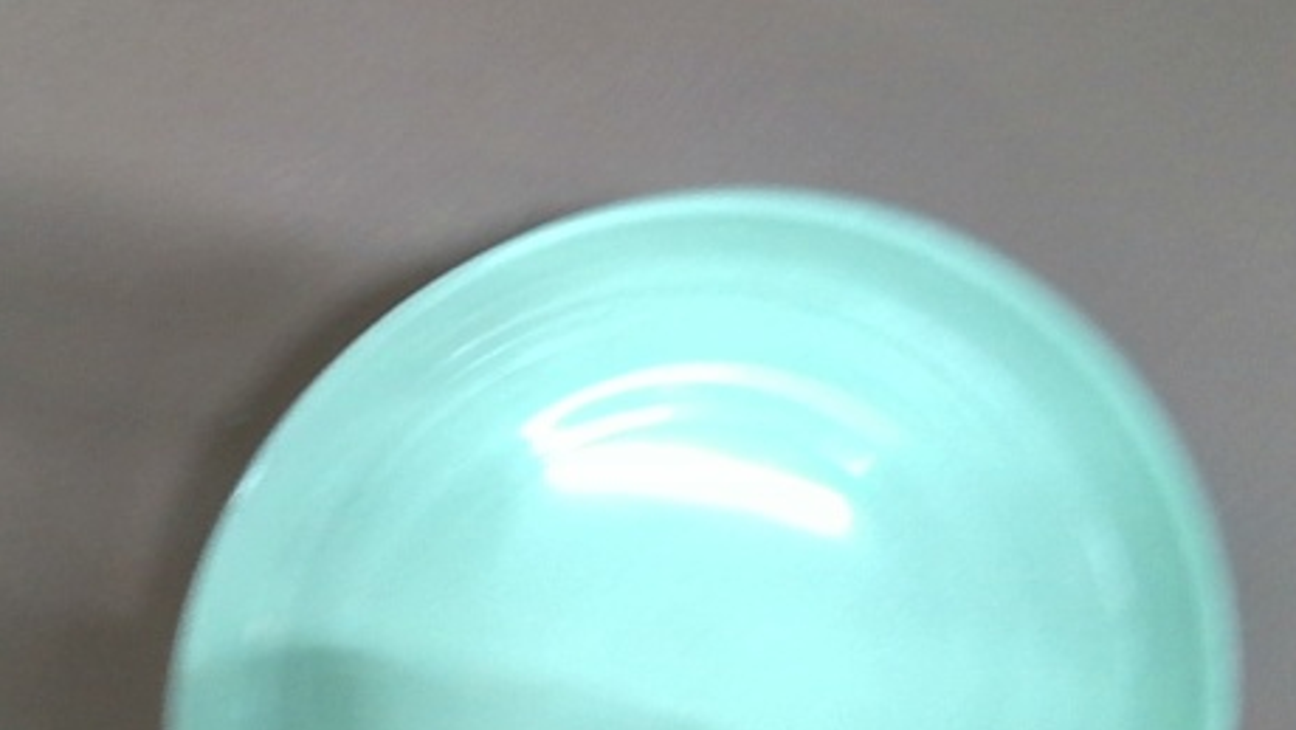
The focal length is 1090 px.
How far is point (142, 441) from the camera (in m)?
0.205
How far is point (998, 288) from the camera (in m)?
0.200
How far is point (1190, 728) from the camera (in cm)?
21.2
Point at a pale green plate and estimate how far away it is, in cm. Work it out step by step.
Location: (748, 528)
Opposite edges: (233, 502), (1235, 710)
Span in pixels = √((1235 − 233)² + (710 − 502)²) = 1023 px
Real span ≈ 19.3 cm
Depth = focal length × real span / span in pixels = 1090 × 19.3 / 1023 = 20.6 cm
